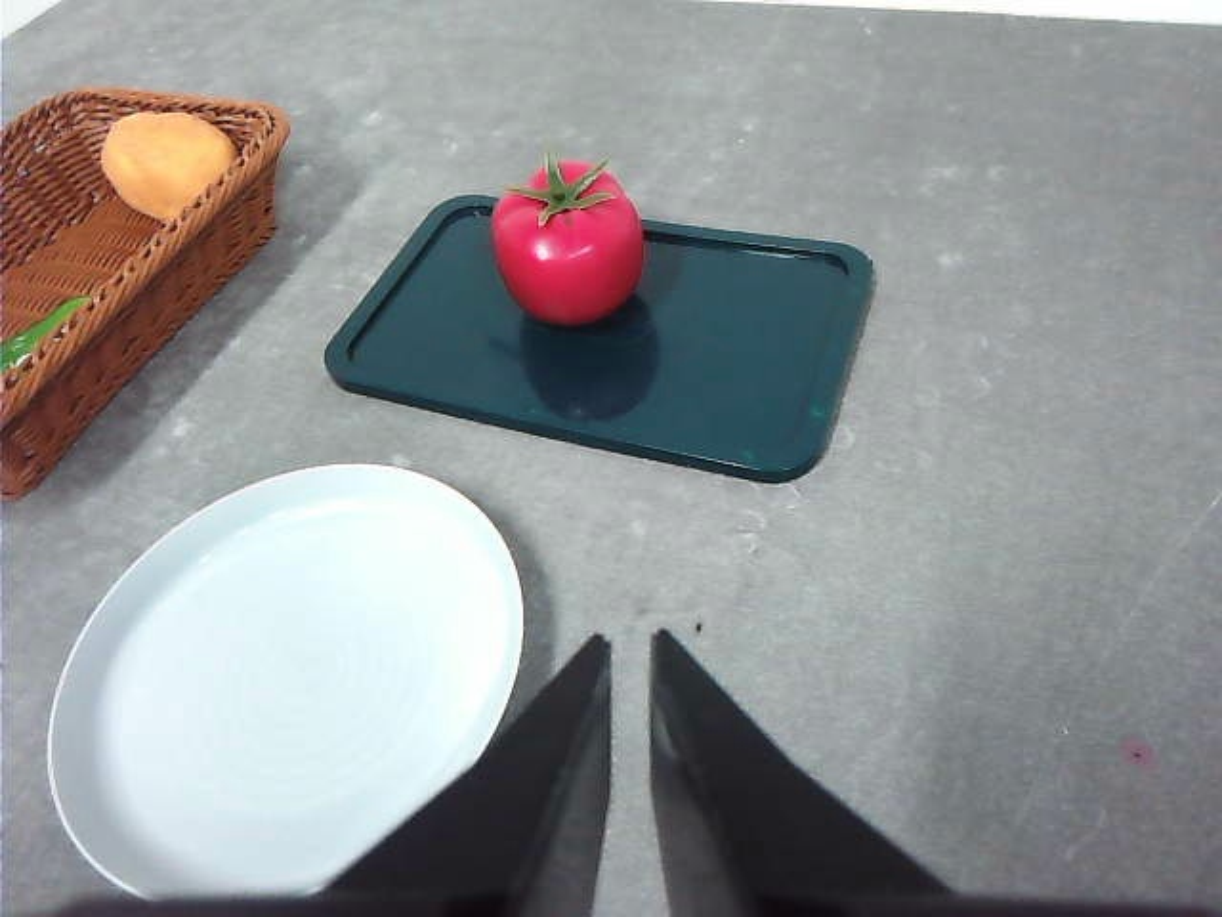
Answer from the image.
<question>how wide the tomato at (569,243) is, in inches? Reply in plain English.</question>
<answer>Approximately 2.9 inches.</answer>
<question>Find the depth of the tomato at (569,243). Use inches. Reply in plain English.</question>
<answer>Approximately 16.2 inches.</answer>
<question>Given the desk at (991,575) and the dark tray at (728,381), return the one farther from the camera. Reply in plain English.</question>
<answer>The dark tray sits farther back.</answer>
